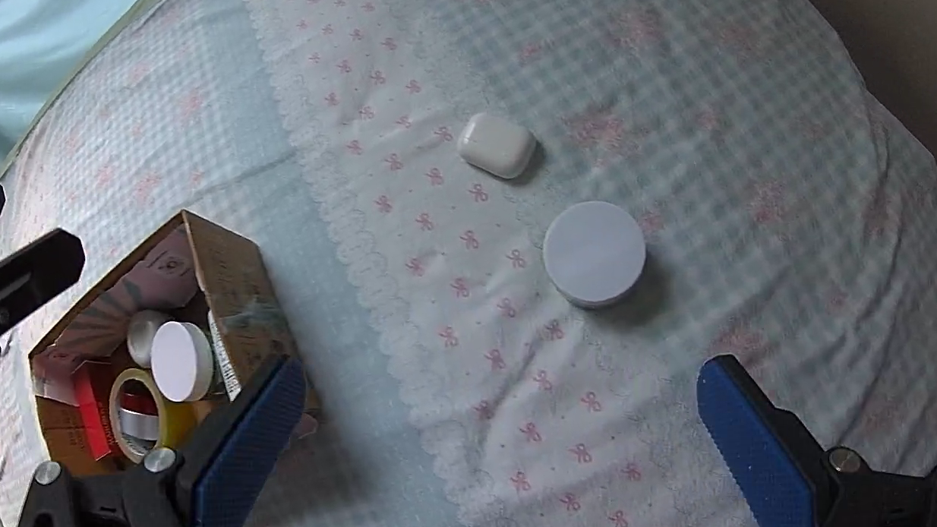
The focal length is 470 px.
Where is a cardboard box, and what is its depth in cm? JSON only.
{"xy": [235, 260], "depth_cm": 33.5}
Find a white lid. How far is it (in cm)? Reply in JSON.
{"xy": [596, 254], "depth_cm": 30.2}
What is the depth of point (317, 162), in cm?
39.6
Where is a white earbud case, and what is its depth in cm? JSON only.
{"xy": [497, 146], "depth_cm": 35.7}
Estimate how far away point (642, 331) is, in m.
0.315
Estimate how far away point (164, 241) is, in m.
0.305
